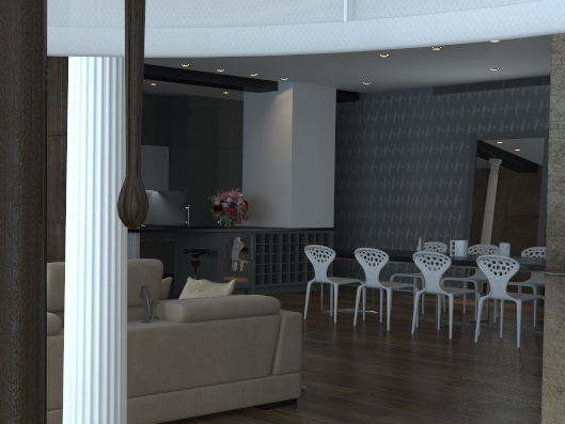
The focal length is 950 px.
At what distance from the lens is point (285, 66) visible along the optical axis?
12.0m

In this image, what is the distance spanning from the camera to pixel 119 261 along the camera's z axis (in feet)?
8.48

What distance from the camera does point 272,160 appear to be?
13.7 m

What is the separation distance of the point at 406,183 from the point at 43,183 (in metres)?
14.3

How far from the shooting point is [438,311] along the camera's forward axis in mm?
9893

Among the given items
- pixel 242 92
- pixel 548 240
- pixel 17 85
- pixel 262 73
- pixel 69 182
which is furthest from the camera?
pixel 242 92

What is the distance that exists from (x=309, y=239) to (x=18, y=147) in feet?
45.3

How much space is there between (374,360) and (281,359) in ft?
7.05

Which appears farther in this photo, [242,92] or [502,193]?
[242,92]

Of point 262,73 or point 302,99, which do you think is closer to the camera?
point 262,73

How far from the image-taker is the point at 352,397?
630 centimetres

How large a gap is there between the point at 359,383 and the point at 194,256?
5.63 metres

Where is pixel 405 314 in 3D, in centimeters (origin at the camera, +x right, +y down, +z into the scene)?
(142, 120, 1127)

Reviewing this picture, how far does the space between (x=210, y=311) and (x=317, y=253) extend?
16.6 feet

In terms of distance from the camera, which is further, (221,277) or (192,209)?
(192,209)

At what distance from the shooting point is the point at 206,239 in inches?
500

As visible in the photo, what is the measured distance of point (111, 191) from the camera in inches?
101

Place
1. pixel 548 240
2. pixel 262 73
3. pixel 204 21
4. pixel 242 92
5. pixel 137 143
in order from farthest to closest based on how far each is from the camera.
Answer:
1. pixel 242 92
2. pixel 262 73
3. pixel 548 240
4. pixel 204 21
5. pixel 137 143

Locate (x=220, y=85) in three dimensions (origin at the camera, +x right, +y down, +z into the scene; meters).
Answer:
(-0.86, -1.74, 13.12)

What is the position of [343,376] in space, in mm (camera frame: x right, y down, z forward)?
(446, 1219, 7073)

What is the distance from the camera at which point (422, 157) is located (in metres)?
14.2

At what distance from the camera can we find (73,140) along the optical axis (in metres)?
2.56

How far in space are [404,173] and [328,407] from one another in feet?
28.7
